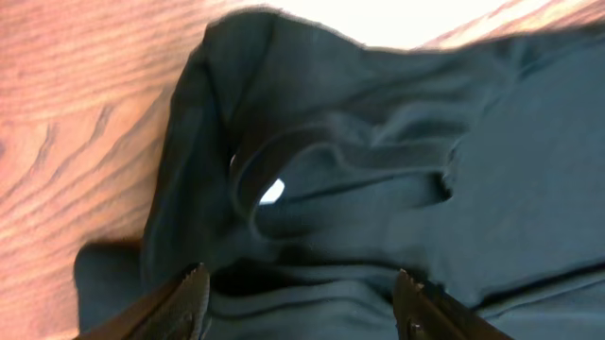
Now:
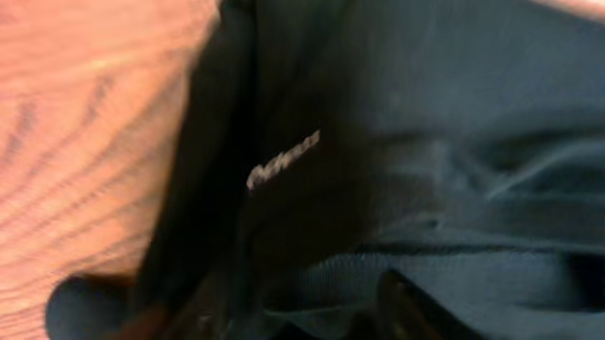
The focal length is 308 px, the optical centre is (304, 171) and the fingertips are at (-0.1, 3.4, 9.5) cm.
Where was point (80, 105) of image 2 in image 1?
[91, 124]
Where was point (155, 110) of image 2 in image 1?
[143, 125]
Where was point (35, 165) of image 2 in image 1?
[59, 167]
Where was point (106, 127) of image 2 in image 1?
[109, 137]
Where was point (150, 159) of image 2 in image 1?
[142, 156]
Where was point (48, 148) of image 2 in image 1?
[68, 155]
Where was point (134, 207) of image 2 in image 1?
[132, 190]
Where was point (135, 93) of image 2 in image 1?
[128, 114]
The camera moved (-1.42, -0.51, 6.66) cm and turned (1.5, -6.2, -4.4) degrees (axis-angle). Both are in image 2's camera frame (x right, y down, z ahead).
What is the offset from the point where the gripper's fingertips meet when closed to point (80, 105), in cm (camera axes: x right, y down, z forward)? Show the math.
Same point in image 1: (91, 124)
Lens distortion: small
Corrected for the turn = (91, 124) rotated by (-1.5, 6.2, 4.4) degrees = (141, 121)
Disparity in x = 141 − 80 = 61 px
Pixels from centre = 141 − 304 = -163 px
Depth = (focal length × move right − pixels from centre × move ahead) ÷ disparity = (308 × (-1.42) − (-163) × 6.66) ÷ 61 = (-437.36 − (-1085.58)) ÷ 61 = 648.22 ÷ 61 = 10.6 cm
Right of the camera = (x − centre x) × depth ÷ focal length = (80 − 304) × 10.6 ÷ 308 = -7.7 cm
Down from the camera = (y − centre y) × depth ÷ focal length = (105 − 171) × 10.6 ÷ 308 = -2.3 cm
Offset = (right, down, depth) − fingertips = (-7.7, -2.3, 10.6) − (-0.1, 3.4, 9.5) = (-7.6, -5.7, 1.1) cm
Would the fingertips close on that exact spot? no
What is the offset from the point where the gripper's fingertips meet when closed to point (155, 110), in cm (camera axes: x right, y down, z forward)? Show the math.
Same point in image 1: (143, 125)
Lens distortion: small
Corrected for the turn = (143, 125) rotated by (-1.5, 6.2, 4.4) degrees = (187, 125)
Disparity in x = 187 − 155 = 32 px
Pixels from centre = 187 − 304 = -117 px
Depth = (focal length × move right − pixels from centre × move ahead) ÷ disparity = (308 × (-1.42) − (-117) × 6.66) ÷ 32 = (-437.36 − (-779.22)) ÷ 32 = 341.86 ÷ 32 = 10.7 cm
Right of the camera = (x − centre x) × depth ÷ focal length = (155 − 304) × 10.7 ÷ 308 = -5.2 cm
Down from the camera = (y − centre y) × depth ÷ focal length = (110 − 171) × 10.7 ÷ 308 = -2.1 cm
Offset = (right, down, depth) − fingertips = (-5.2, -2.1, 10.7) − (-0.1, 3.4, 9.5) = (-5.1, -5.5, 1.2) cm
Would the fingertips close on that exact spot? no
